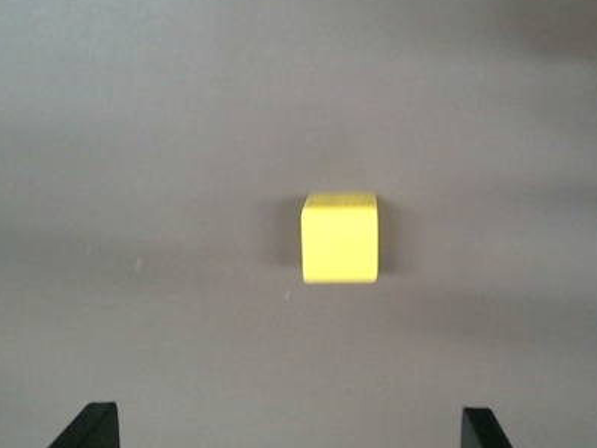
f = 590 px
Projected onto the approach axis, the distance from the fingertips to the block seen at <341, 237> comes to 22.0 cm.
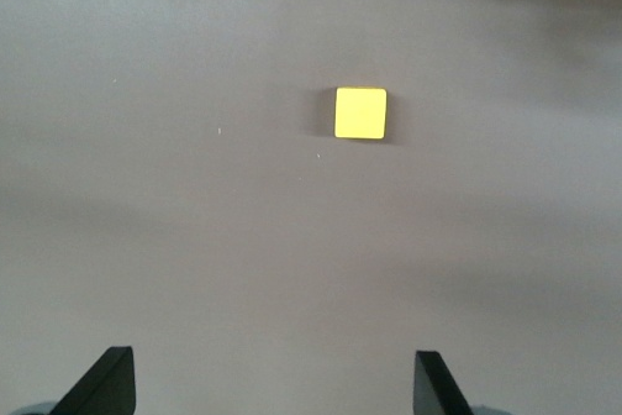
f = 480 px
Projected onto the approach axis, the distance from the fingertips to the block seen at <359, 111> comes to 32.5 cm.
